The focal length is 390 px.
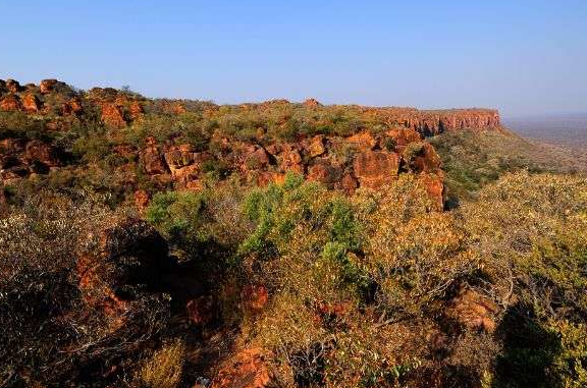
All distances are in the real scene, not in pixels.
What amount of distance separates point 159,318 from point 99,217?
12.1ft

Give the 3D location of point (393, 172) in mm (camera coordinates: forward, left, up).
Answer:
(29275, -7560, 1612)

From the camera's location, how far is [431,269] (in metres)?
11.4

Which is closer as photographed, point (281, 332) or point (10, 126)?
point (281, 332)

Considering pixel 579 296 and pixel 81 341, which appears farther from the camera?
pixel 579 296

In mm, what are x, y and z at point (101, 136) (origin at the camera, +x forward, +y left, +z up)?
(35261, 17768, 5277)

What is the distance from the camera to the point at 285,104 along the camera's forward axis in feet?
179

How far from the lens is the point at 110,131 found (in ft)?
120

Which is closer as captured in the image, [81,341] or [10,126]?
[81,341]

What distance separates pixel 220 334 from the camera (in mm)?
12537

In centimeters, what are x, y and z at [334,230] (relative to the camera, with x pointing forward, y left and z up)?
(1431, -152, -136)

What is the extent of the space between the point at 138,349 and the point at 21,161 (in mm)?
26634

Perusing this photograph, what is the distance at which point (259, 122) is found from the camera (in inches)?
1542

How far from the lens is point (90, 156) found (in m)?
32.2

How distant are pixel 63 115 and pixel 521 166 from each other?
199 feet

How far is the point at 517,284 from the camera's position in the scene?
15.4 meters

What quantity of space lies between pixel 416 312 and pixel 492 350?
2.43 meters

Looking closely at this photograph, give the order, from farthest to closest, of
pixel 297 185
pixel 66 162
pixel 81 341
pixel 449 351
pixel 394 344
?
1. pixel 66 162
2. pixel 297 185
3. pixel 449 351
4. pixel 81 341
5. pixel 394 344

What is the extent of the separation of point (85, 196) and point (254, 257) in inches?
583

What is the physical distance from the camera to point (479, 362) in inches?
430

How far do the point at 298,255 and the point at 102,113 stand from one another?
115ft

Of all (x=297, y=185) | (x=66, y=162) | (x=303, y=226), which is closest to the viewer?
(x=303, y=226)

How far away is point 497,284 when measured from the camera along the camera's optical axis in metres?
15.5
